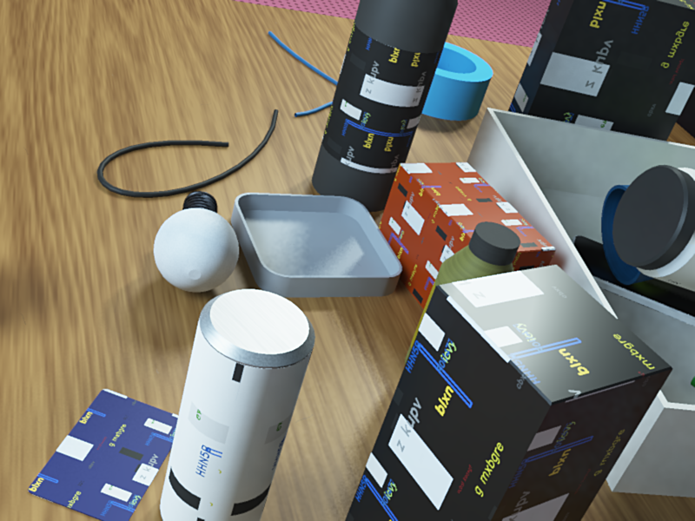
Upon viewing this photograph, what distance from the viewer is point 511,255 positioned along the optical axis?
0.556 meters

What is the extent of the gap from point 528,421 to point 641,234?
1.200 ft

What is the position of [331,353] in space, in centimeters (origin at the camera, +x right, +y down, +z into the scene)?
(-1.1, 6.4, 60.9)

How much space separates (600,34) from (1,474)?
654 mm

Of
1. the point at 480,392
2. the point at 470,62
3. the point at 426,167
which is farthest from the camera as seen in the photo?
the point at 470,62

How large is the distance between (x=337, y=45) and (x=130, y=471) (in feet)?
2.395

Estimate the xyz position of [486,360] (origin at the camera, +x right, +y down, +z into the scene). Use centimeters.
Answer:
(5.3, 3.8, 34.2)

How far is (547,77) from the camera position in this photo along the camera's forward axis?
0.867m

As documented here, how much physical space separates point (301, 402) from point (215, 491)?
0.142m

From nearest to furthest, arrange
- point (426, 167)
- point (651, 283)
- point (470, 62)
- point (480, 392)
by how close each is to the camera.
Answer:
point (480, 392) → point (426, 167) → point (651, 283) → point (470, 62)

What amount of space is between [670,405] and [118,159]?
47.1cm

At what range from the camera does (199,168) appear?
0.768 m

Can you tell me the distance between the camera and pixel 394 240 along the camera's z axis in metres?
0.707

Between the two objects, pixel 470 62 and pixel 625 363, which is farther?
pixel 470 62

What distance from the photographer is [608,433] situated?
14.25 inches

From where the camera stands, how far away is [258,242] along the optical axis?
692 millimetres

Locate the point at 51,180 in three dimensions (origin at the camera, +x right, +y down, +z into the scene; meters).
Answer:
(-0.230, -0.063, 0.695)

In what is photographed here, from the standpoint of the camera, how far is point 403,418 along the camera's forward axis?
391 mm

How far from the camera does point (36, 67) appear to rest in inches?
33.24

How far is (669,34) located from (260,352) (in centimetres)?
63.3

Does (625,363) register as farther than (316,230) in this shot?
No

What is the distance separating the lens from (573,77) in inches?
34.20
